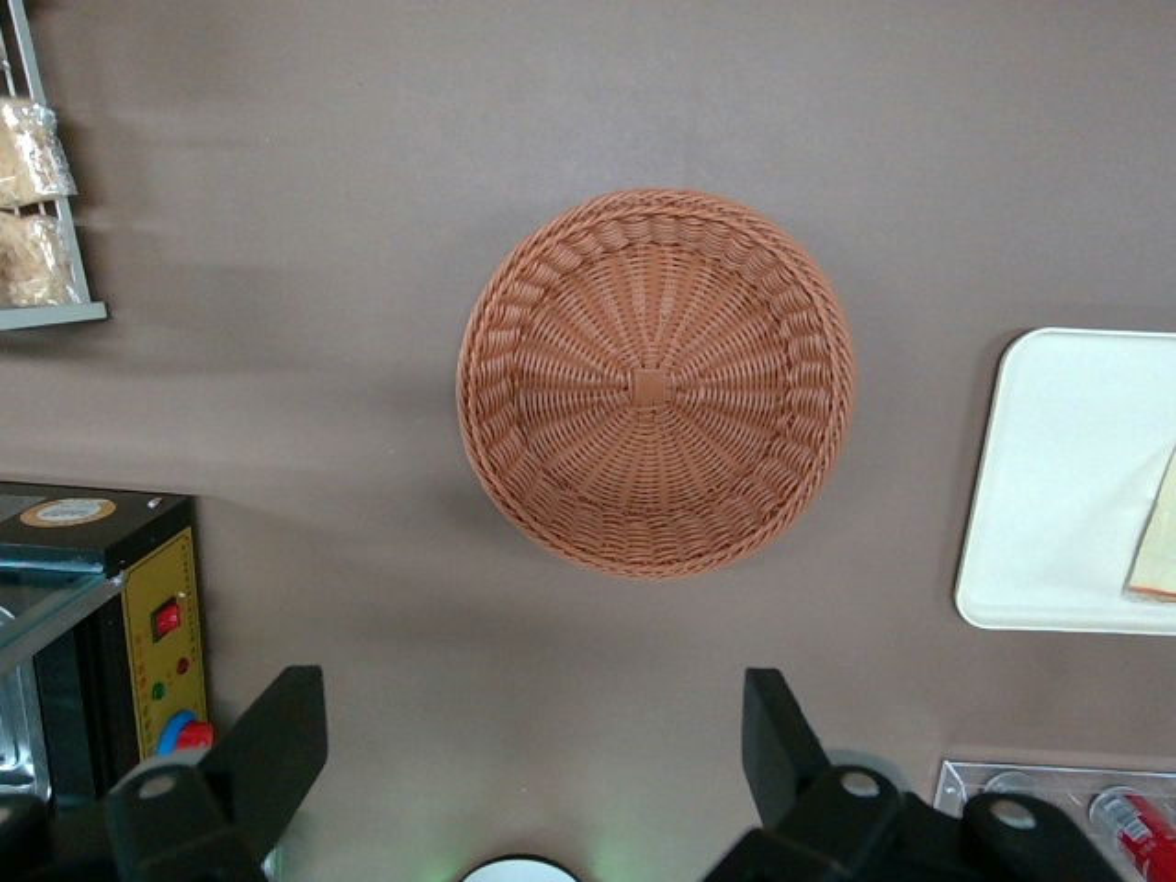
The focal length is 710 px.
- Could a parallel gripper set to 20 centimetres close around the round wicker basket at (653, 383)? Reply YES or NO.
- NO.
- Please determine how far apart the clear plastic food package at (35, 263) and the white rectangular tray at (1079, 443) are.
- Close to 82.1 centimetres.
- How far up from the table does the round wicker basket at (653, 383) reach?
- I'd say 6.0 centimetres.
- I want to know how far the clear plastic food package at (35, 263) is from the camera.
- It's about 50.9 centimetres away.
